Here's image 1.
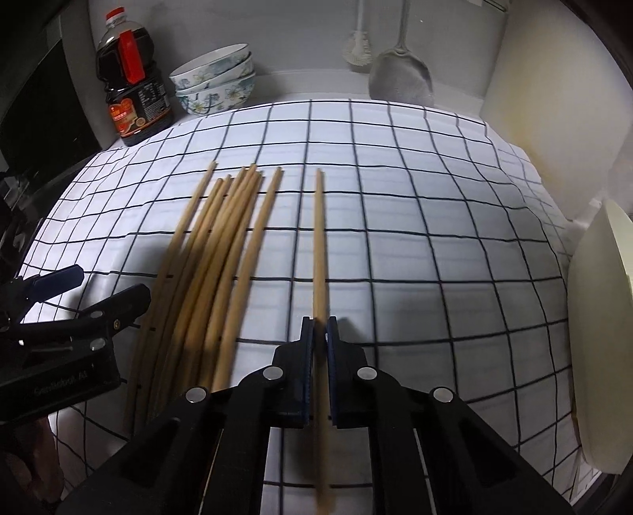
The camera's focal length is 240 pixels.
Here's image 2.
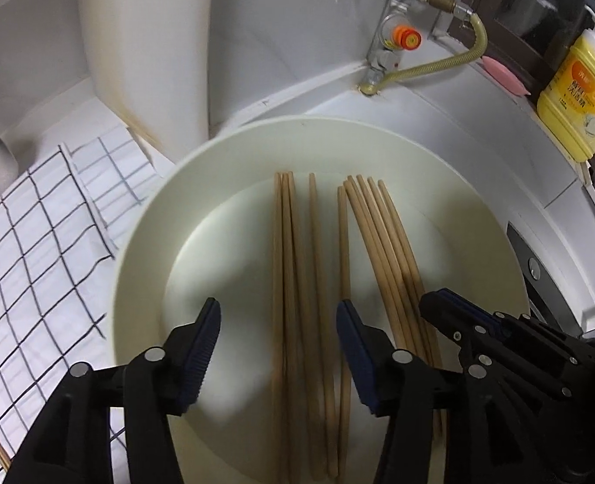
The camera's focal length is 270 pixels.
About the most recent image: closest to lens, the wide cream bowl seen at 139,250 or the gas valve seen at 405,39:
the wide cream bowl
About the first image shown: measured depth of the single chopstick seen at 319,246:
15.6 cm
